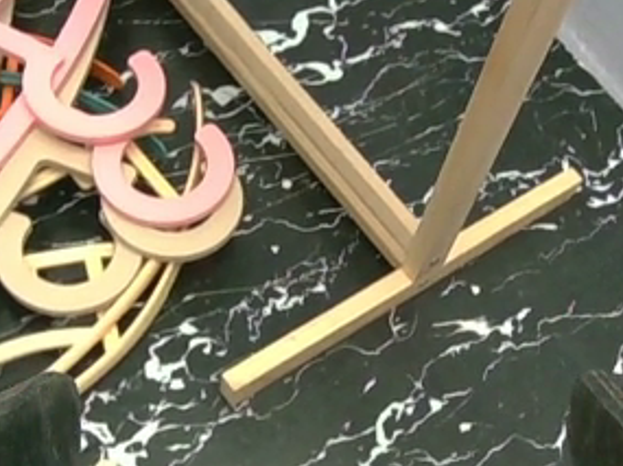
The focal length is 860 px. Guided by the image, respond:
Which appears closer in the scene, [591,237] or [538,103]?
[591,237]

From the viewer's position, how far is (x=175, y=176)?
0.547 metres

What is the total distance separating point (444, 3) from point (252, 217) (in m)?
0.247

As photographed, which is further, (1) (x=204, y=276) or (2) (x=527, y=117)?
(2) (x=527, y=117)

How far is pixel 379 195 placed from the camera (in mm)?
503

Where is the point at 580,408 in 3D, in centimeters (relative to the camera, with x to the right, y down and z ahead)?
(4.5, 2.9, 14.1)

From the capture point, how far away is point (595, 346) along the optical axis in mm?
519

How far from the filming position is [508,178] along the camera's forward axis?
580 mm

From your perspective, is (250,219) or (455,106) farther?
(455,106)

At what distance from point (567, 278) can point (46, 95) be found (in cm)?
33.3

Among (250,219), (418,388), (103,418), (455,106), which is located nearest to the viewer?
(103,418)

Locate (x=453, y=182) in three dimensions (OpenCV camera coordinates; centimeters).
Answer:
(7.0, -2.4, 42.2)

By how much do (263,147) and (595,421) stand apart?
451 mm

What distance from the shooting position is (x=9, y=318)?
0.484 meters

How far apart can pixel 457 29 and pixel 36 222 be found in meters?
0.334

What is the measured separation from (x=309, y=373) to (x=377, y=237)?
9.3 cm

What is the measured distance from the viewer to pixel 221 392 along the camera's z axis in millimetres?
470

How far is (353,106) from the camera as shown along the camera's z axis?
0.595 meters

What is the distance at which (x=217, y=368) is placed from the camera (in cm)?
48.3

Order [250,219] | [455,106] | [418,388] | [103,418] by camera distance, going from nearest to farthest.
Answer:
[103,418], [418,388], [250,219], [455,106]

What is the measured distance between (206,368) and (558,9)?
27.1cm

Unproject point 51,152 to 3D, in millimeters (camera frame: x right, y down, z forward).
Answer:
(-145, -45, 497)

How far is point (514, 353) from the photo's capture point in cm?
51.0
